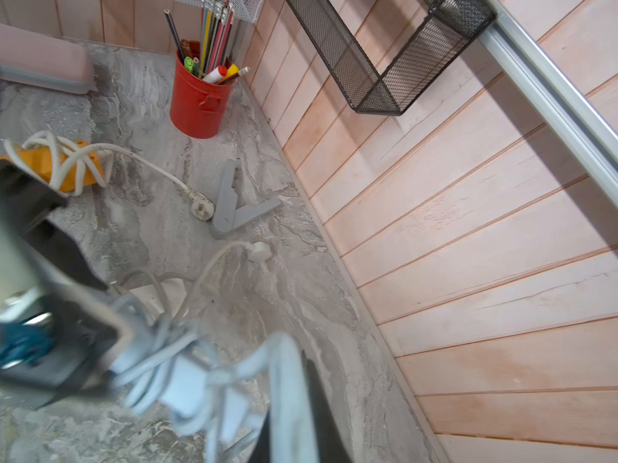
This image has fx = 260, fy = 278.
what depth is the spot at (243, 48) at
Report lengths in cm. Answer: 63.5 cm from the camera.
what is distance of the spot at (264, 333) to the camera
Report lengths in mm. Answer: The spot at (264, 333) sits about 388 mm away.
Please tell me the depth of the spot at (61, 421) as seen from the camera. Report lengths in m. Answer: 0.249 m from the camera.
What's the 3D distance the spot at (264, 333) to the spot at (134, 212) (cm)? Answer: Somewhere around 25.3 cm.
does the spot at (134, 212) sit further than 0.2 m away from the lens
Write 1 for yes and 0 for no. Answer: 1
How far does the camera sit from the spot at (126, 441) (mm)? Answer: It's about 267 mm away.
